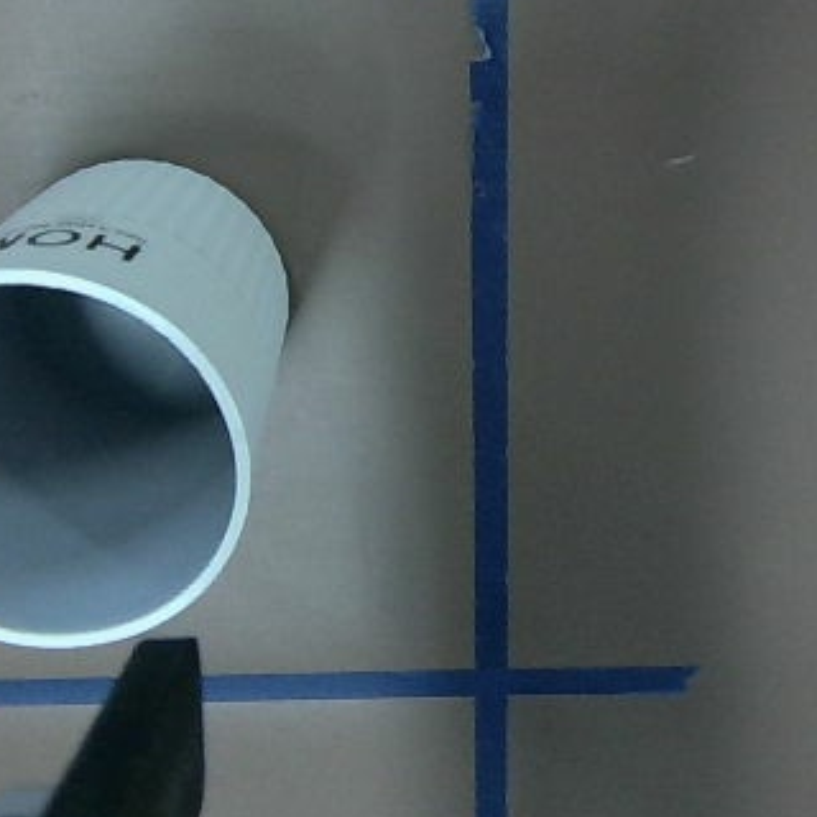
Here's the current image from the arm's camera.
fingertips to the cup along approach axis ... 14 centimeters
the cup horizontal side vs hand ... left
